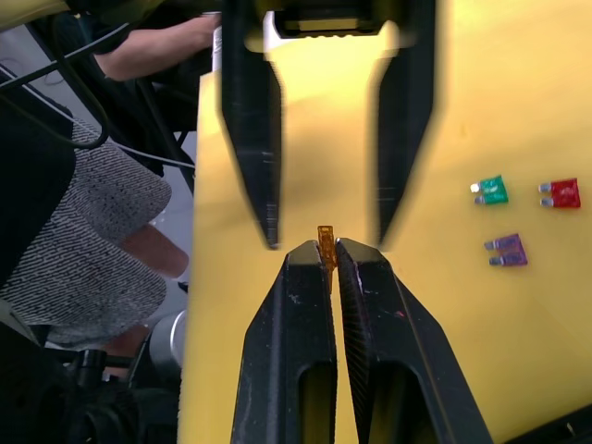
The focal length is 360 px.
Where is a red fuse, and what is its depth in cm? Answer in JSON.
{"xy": [564, 191], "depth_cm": 20.9}
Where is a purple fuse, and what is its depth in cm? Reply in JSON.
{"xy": [509, 245], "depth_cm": 20.3}
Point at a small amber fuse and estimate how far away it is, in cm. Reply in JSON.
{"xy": [326, 230], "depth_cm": 10.3}
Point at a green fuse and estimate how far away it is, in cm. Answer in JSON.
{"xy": [492, 189], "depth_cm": 22.5}
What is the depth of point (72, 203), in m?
0.590
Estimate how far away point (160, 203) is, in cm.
75.3
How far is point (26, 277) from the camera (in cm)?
46.9
